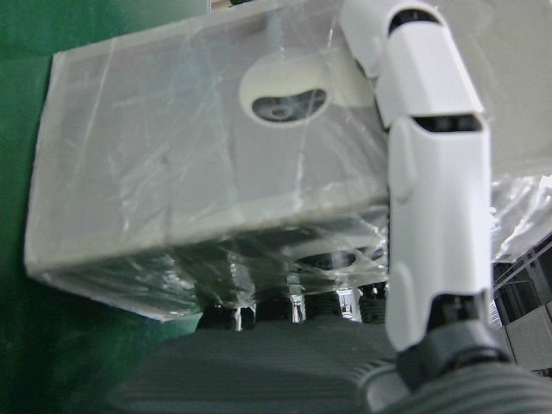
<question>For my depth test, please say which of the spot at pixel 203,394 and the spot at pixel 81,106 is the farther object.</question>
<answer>The spot at pixel 81,106</answer>
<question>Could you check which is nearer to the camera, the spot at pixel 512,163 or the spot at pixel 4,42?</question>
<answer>The spot at pixel 512,163</answer>
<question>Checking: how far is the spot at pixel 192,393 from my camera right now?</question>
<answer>Around 8.7 cm</answer>
